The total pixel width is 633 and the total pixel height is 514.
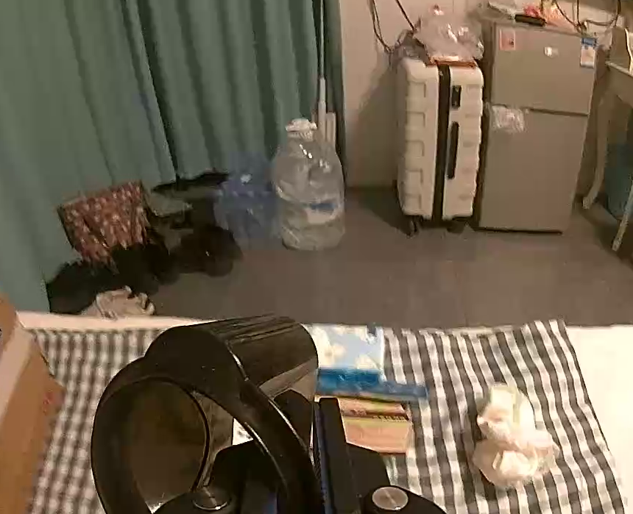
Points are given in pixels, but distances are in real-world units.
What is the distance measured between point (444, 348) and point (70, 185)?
1.475 meters

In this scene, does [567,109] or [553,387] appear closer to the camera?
[553,387]

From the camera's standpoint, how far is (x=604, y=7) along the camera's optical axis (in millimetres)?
1332

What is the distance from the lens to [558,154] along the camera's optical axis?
138.4cm

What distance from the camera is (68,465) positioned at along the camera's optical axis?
1.110 ft

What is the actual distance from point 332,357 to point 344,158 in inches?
62.88

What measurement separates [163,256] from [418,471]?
125.8cm

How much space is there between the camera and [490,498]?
0.983 ft

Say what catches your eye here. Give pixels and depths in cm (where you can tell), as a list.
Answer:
- cup (210,424)
- cloth (519,358): 39.8 cm

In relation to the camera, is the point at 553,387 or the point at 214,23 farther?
the point at 214,23

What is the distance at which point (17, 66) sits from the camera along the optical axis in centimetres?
106.8

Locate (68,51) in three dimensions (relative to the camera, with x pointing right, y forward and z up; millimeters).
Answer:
(-853, 1305, 741)

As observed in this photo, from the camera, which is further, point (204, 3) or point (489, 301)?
point (204, 3)

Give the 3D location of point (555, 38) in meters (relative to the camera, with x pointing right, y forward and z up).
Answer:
(0.759, 1.179, 0.706)

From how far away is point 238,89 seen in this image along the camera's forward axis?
180.5 cm

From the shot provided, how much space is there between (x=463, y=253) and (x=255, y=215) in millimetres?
730

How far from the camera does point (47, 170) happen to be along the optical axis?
1297 millimetres

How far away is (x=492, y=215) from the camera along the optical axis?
1.563 meters
